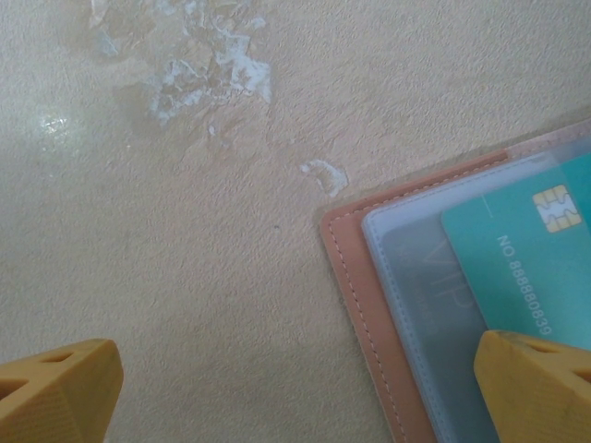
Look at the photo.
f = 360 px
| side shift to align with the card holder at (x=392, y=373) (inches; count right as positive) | +1.1 |
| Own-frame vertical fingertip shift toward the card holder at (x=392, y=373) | down |
